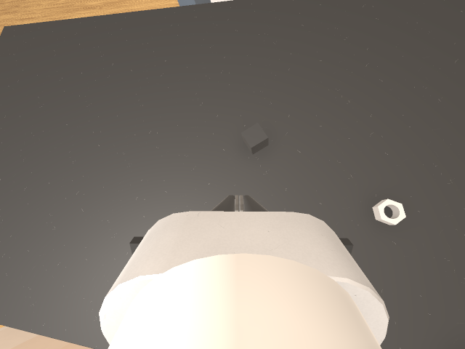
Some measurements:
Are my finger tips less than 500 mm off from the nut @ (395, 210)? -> yes
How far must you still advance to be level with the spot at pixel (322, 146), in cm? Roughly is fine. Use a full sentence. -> The fingertips would draw even with the spot at pixel (322, 146) after a forward move of 28 cm.
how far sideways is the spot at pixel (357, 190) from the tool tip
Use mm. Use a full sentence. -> The left-right offset of the spot at pixel (357, 190) with respect to the end effector is 230 mm to the right.
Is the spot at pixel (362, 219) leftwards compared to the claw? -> no
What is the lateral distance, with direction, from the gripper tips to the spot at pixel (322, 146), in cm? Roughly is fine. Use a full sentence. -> The left-right offset of the spot at pixel (322, 146) with respect to the end effector is 18 cm to the right.
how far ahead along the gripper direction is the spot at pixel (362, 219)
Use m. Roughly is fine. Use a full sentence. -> The forward distance from the fingertips along the gripper's axis to the spot at pixel (362, 219) is 0.19 m.
